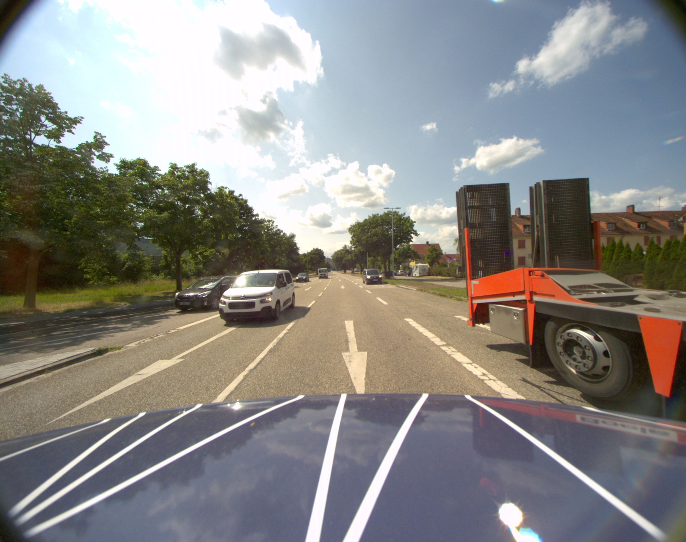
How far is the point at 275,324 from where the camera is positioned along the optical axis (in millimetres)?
8080

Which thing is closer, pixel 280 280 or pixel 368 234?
pixel 280 280

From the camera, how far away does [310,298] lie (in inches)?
630

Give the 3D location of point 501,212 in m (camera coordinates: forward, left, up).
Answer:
(4.63, -3.03, 1.17)

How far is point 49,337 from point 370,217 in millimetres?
39350

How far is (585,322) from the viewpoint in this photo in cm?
242

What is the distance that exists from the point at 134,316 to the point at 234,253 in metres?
19.5

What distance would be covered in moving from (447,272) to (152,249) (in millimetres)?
58993

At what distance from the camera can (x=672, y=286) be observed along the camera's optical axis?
357 cm

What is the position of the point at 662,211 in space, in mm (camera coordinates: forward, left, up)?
(41803, -55166, 10828)

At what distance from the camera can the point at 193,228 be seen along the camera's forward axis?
18330 mm

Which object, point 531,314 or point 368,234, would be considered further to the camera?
point 368,234

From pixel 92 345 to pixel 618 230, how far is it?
6028 cm

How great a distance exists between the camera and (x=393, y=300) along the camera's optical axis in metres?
13.0

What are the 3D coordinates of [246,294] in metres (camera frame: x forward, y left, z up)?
(7.80, 3.19, -0.66)

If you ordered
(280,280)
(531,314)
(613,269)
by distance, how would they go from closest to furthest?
1. (531,314)
2. (280,280)
3. (613,269)

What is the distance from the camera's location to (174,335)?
7023mm

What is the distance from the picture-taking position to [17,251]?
2253 cm

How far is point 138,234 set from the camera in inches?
587

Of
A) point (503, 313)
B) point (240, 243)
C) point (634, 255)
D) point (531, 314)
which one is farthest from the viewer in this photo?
point (240, 243)

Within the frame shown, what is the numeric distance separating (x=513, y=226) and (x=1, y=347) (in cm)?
1308

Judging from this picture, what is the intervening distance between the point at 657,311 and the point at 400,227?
3404cm

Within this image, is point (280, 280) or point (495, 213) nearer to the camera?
point (495, 213)
